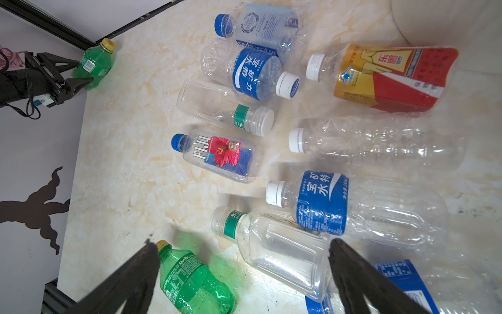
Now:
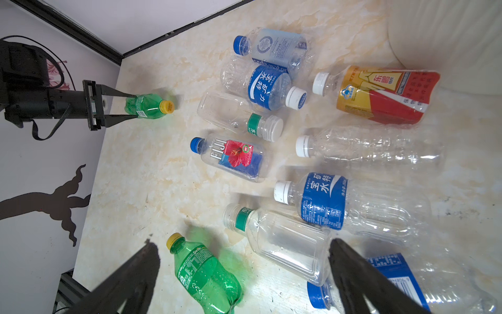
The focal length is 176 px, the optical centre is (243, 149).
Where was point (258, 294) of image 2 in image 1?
[253, 303]
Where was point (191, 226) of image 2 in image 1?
[178, 231]
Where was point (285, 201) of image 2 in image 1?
[278, 204]
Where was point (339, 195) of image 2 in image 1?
[340, 198]
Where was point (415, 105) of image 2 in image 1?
[428, 90]
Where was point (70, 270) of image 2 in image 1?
[55, 280]
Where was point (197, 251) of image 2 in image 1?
[184, 260]
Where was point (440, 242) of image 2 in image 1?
[451, 244]
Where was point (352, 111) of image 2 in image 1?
[352, 98]
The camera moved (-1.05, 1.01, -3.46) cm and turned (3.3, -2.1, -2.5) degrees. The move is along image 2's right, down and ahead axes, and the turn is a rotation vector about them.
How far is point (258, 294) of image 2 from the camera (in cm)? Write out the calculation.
Match in image 1: (253, 303)
Lens distortion: small, but non-square pixels can throw off triangulation
Depth ≈ 27.9 cm
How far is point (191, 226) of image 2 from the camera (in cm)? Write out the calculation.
Match in image 1: (178, 231)
Lens distortion: small, but non-square pixels can throw off triangulation
Depth ≈ 36.6 cm
